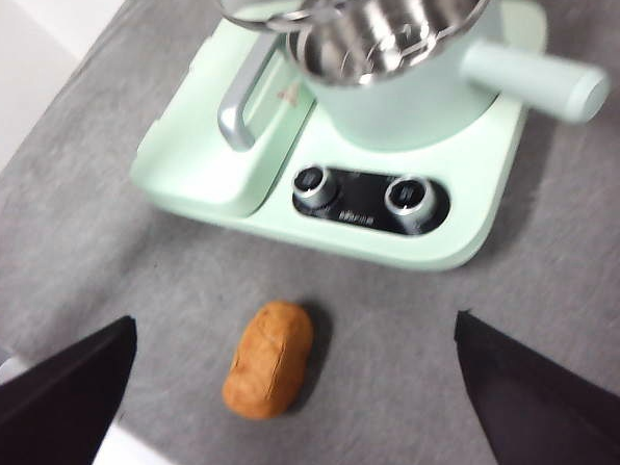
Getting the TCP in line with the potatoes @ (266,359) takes 2.2 centimeters to the left and 15.3 centimeters down.
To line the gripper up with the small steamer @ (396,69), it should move 6.4 centimeters to the right and 5.2 centimeters up.
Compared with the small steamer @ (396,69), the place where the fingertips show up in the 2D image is lower.
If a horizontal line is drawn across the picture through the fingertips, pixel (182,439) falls below it.
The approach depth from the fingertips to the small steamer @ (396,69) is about 21.0 centimeters.
